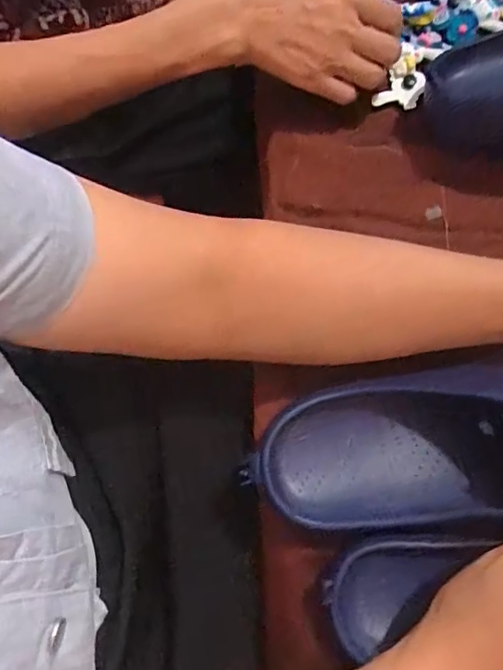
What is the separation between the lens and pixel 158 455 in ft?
1.318

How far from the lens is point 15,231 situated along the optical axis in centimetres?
22.6

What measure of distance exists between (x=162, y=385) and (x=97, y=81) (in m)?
0.213

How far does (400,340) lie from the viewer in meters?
0.326

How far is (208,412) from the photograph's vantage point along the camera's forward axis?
406 mm

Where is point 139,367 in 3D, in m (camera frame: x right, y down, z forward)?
(-0.080, 0.024, 0.382)

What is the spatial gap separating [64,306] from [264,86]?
301mm

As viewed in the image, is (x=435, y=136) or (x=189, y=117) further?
(x=189, y=117)

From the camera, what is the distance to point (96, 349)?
0.300m

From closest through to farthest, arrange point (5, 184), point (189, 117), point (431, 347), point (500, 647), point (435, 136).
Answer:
1. point (5, 184)
2. point (500, 647)
3. point (431, 347)
4. point (435, 136)
5. point (189, 117)

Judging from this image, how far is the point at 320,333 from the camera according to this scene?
32.1 centimetres

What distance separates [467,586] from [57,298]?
0.870 ft

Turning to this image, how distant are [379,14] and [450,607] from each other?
0.384 meters

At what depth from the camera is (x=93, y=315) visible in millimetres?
273

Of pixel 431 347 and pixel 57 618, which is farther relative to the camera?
pixel 431 347

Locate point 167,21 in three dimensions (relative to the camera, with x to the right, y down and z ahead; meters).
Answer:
(-0.055, -0.206, 0.351)

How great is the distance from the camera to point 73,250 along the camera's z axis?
9.76 inches

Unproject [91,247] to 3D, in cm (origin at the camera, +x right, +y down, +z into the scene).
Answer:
(-7.6, -4.2, 25.5)

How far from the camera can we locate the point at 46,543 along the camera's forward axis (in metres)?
0.247

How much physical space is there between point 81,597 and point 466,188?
38.2cm

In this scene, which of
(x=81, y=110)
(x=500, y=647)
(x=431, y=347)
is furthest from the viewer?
(x=81, y=110)

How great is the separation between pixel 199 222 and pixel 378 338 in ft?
0.423

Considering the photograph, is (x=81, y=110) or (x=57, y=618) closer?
(x=57, y=618)
